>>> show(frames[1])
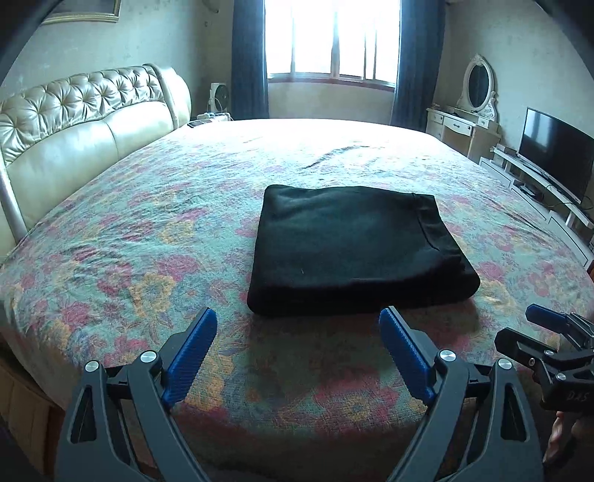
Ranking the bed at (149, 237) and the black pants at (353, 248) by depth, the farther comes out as the bed.
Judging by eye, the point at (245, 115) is 2.704 meters from the camera.
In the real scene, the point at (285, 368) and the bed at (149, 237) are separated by 0.335 meters, point to point.
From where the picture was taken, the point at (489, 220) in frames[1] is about 0.426 meters away.
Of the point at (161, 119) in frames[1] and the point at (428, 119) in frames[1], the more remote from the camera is the point at (428, 119) in frames[1].
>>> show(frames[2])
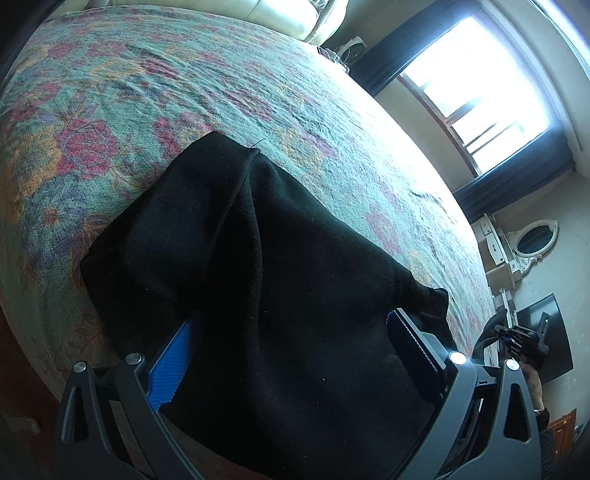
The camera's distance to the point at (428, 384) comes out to 0.063 meters.
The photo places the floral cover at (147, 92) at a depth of 0.170 meters.
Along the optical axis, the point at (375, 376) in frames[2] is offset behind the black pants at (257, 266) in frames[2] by 0.033 meters.
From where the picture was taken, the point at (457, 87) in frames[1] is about 1.957 meters away.
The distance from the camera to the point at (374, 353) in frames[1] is 0.205 meters.
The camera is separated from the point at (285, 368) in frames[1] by 0.195 meters.
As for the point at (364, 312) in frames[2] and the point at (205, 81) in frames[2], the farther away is the point at (205, 81) in frames[2].
